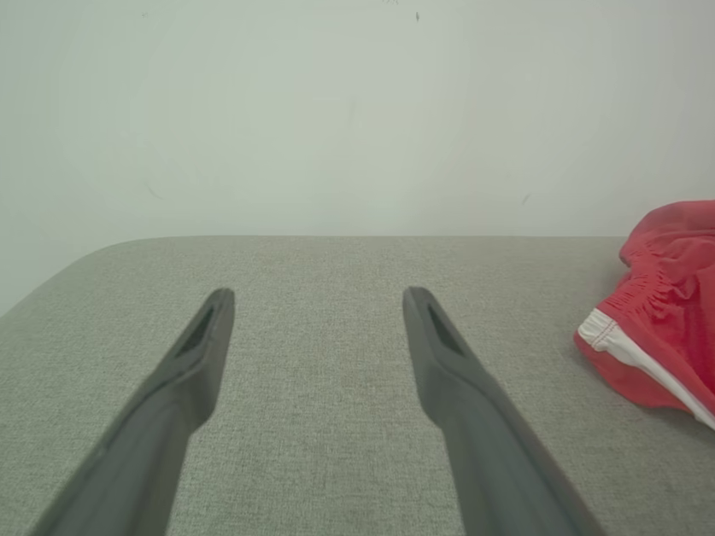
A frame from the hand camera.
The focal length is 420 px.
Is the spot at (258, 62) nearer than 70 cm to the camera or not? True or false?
True
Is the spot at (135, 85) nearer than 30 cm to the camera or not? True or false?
False
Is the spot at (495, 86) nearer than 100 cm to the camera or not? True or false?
True
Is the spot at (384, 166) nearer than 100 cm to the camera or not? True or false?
True
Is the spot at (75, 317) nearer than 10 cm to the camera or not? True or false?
False
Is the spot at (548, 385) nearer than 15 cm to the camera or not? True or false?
False
